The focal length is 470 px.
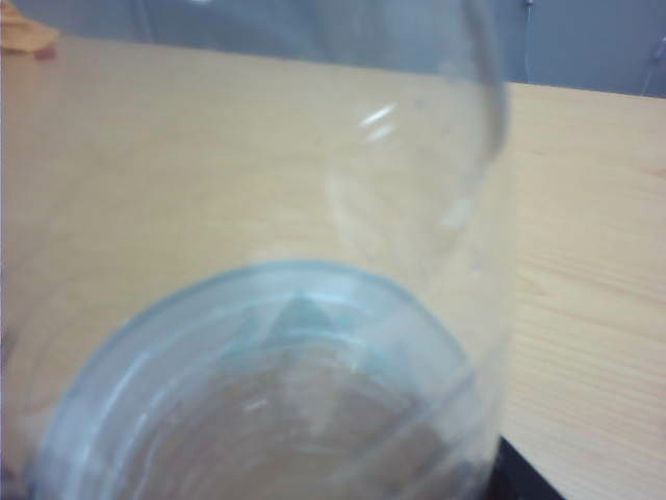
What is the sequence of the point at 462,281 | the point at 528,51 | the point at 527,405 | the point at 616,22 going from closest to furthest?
the point at 527,405 < the point at 462,281 < the point at 616,22 < the point at 528,51

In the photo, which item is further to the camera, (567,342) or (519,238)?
(519,238)

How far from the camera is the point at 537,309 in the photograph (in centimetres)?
26.4

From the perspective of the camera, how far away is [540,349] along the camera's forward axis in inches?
9.48

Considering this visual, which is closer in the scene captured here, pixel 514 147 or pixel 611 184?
pixel 611 184

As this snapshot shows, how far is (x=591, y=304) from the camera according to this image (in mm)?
265

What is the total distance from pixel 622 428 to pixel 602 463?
0.022m

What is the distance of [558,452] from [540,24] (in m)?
1.657

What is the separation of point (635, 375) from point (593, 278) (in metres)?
0.072

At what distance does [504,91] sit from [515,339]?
0.385 m

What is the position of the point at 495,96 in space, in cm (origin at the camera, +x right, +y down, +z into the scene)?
(17.7, -17.1, 53.6)

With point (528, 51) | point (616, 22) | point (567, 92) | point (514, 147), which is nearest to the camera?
point (514, 147)

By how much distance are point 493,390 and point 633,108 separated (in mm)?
408

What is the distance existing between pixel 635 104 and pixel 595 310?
347mm

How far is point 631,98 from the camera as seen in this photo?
51.4 cm

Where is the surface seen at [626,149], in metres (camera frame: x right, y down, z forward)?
(0.252, -0.087, 0.416)

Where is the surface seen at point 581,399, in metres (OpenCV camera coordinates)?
(0.110, 0.069, 0.216)

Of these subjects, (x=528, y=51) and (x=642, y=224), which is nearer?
(x=642, y=224)

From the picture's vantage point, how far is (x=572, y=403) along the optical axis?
0.215 m

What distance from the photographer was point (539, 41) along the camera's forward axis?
1.557 meters

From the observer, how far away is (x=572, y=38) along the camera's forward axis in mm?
1504

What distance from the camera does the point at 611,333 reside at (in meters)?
0.247

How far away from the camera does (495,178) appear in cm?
39.5
